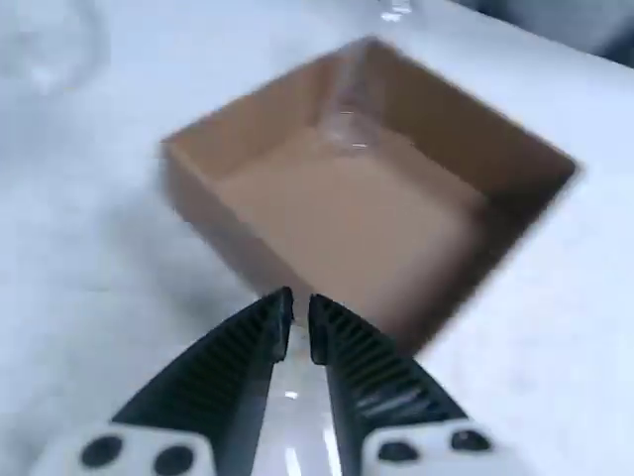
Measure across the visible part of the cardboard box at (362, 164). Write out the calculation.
True size ≈ 16.6 cm
Opposite edges: (254, 288), (439, 77)
Size in the image = √((439 - 254)² + (288 - 77)²) = 281 px
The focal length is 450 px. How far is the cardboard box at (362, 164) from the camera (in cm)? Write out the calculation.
Depth = focal length × true size / size in the image = 450 × 16.6 / 281 = 26.6 cm
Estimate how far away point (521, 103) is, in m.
0.364
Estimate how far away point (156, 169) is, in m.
0.281
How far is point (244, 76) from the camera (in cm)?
34.1
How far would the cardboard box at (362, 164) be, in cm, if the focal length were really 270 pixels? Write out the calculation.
Depth = focal length × true size / size in the image = 270 × 16.6 / 281 = 16.0 cm
